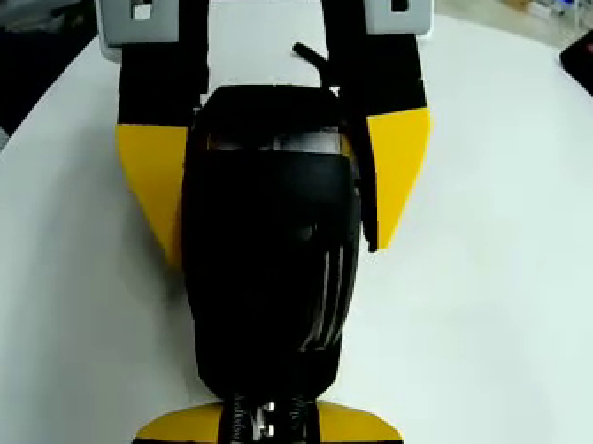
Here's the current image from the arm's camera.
Input: Give me the depth of the point at (459, 7). [inches] A rough figure will do. Say it as you would aloud.
Output: Ninety-eight inches.
Input: Give me the depth of the point at (179, 158). [inches] A rough figure will do. Say it as you would aloud.
Output: Four inches.
Input: Give me the depth of the point at (27, 289). [inches] A rough figure will do. Say it as you would aloud.
Output: Six inches.
